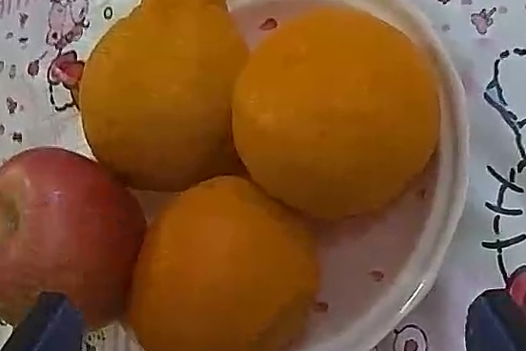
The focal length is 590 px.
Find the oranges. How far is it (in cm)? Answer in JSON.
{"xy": [335, 112], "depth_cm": 20.0}
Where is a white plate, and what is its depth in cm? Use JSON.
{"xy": [445, 178], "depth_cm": 21.8}
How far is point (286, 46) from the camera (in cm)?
21.7
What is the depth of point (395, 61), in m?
0.206
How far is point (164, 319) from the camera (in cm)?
21.0
